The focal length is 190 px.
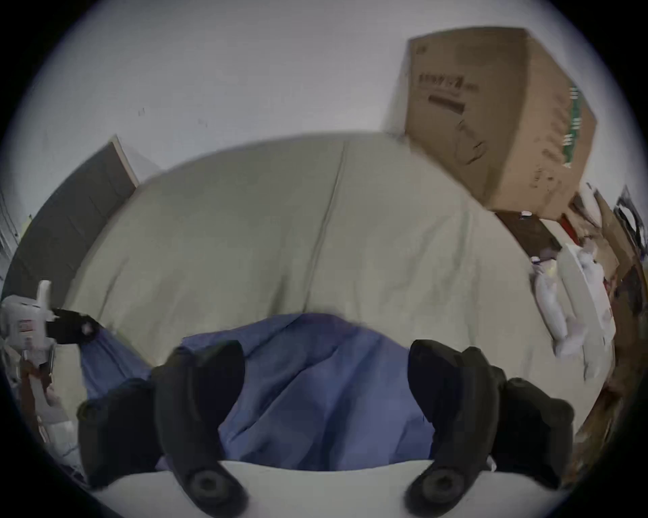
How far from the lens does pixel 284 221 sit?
1.084 feet

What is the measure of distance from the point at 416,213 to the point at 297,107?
0.69 m

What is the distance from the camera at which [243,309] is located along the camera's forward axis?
23.0cm

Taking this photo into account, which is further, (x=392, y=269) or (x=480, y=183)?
(x=480, y=183)

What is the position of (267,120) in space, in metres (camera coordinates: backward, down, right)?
(-0.660, -0.599, -0.244)

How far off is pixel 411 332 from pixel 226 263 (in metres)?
0.28

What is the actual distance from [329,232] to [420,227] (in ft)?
0.52

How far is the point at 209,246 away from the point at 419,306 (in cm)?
34.9

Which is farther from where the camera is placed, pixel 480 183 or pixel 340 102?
pixel 340 102

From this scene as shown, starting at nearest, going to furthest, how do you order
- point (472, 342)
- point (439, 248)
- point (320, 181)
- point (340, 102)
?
point (472, 342), point (439, 248), point (320, 181), point (340, 102)

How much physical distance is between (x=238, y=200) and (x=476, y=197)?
58.6cm

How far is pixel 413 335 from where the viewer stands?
196 millimetres

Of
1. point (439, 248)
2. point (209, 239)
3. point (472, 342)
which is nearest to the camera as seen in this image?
point (472, 342)

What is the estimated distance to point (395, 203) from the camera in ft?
1.15

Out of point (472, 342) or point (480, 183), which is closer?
point (472, 342)

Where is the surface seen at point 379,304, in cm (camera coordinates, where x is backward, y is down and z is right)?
(-22.4, 5.5, 6.7)

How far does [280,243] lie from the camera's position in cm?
29.8

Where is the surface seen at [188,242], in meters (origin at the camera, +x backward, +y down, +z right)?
(-0.319, -0.033, -0.270)

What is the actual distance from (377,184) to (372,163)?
0.12 m

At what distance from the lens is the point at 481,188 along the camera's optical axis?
352 millimetres

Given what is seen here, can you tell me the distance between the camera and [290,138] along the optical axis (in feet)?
2.24

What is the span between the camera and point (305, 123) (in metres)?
0.69

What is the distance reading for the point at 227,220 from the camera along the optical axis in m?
0.35
